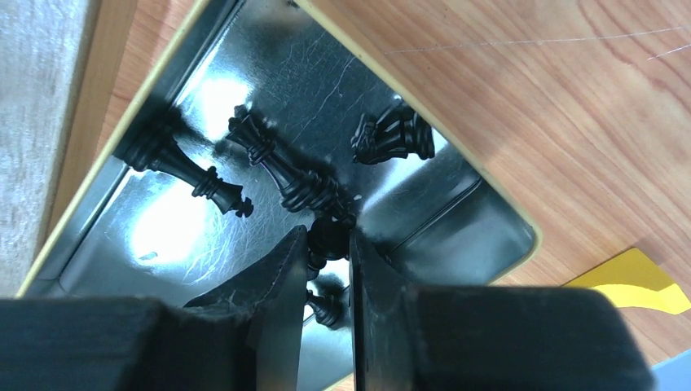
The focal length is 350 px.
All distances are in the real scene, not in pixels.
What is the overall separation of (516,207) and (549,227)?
84 mm

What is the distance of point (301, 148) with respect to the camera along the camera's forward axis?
0.457 ft

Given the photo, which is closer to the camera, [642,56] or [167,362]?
[167,362]

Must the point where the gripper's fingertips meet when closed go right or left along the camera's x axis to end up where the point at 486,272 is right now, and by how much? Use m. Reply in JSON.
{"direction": "right", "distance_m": 0.055}

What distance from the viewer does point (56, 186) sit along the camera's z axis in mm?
121

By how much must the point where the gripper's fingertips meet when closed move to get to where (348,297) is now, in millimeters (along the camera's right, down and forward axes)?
(9, 34, 26)

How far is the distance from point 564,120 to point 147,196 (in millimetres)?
174

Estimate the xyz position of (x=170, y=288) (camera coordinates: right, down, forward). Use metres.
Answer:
(-0.088, 0.049, 0.179)

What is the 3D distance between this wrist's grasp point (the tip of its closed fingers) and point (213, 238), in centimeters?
5.5

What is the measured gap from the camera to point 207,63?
12.0 cm

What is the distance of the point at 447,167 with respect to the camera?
14.5 cm

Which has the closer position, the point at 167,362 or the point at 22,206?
the point at 167,362

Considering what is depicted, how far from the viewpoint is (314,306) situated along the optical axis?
17.4 cm

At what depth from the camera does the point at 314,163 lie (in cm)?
14.3

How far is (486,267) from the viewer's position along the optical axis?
12.1 centimetres

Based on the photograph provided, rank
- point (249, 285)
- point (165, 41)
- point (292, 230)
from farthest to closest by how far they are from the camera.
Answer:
point (292, 230) > point (165, 41) > point (249, 285)

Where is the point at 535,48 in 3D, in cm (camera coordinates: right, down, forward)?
(6.9, -5.1, 12.3)

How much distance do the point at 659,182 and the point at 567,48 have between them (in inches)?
3.30

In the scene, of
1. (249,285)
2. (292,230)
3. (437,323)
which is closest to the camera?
(437,323)

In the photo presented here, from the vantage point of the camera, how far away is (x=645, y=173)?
15.2 centimetres

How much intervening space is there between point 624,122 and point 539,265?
0.262 ft

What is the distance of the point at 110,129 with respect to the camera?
13.4 cm

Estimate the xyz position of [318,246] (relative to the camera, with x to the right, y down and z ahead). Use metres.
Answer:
(-0.010, 0.022, 0.145)

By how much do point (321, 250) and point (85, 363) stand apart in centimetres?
11.7

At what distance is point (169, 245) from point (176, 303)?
39 mm

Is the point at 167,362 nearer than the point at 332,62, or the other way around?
the point at 167,362

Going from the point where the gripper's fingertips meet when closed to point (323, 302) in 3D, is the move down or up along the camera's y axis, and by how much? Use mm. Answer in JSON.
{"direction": "down", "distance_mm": 37}
